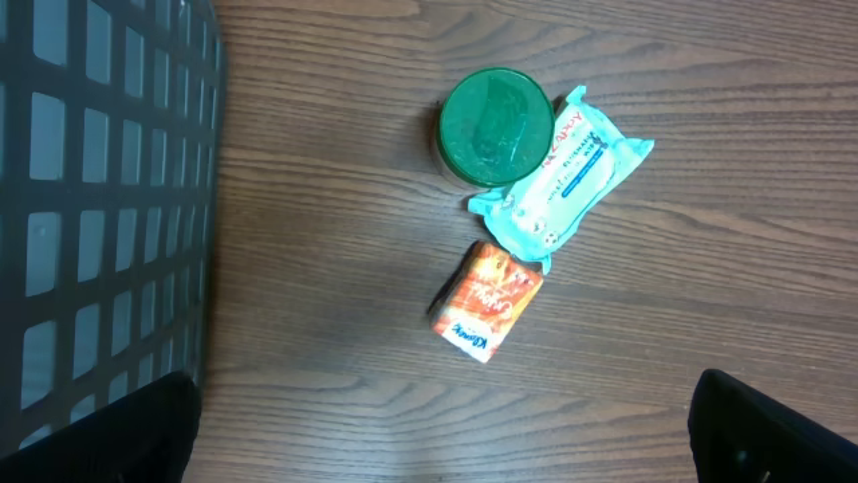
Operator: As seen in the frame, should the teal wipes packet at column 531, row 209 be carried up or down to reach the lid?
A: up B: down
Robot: A
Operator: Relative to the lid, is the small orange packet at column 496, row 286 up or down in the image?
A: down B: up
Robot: A
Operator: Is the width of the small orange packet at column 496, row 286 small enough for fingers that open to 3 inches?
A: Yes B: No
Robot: A
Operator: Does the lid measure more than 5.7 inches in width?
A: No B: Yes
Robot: A
